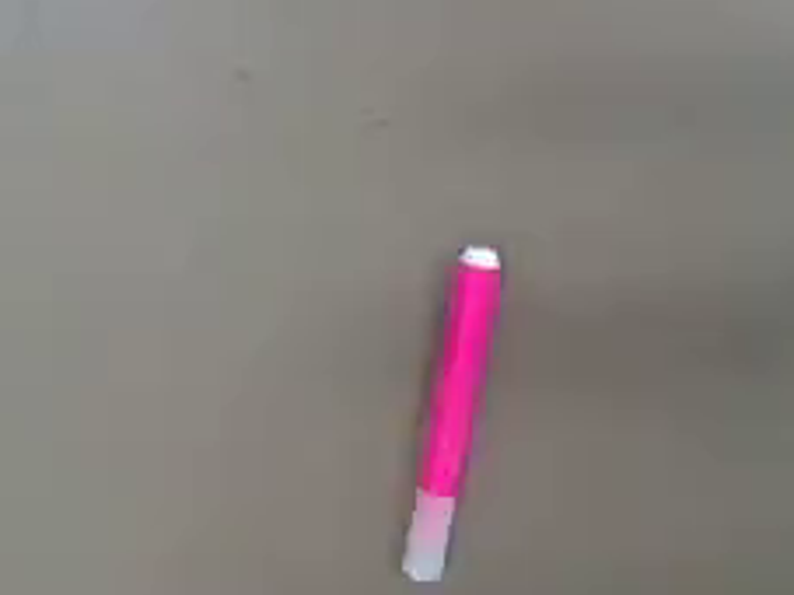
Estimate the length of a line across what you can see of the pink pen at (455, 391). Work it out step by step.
Real size ≈ 13.6 cm
Edges: (420, 583), (482, 245)
Size in pixels = √((482 − 420)² + (583 − 245)²) = 344 px
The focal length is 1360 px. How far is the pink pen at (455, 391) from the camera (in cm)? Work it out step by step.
Distance = focal length × real size / size in pixels = 1360 × 13.6 / 344 = 53.8 cm
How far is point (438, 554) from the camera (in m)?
0.53
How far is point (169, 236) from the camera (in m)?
0.52
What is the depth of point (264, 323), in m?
0.53
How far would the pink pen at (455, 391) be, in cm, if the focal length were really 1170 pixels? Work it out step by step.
Distance = focal length × real size / size in pixels = 1170 × 13.6 / 344 = 46.3 cm
